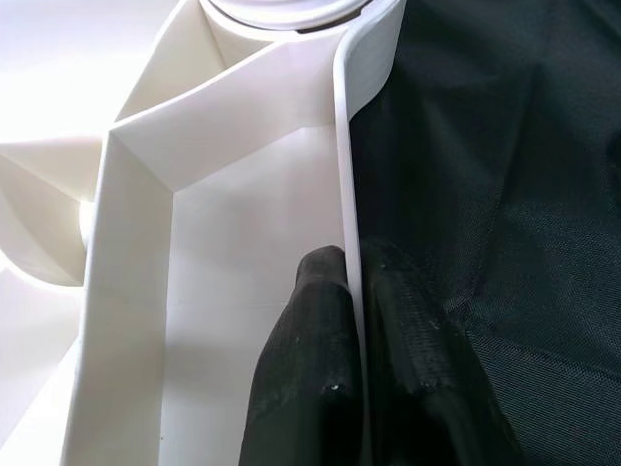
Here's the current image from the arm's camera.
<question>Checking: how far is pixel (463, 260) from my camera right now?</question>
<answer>109 millimeters.</answer>
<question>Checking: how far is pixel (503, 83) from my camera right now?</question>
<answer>132 millimeters.</answer>
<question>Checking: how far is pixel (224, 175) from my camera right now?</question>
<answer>153 millimeters.</answer>
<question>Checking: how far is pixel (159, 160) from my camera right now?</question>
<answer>141 millimeters.</answer>
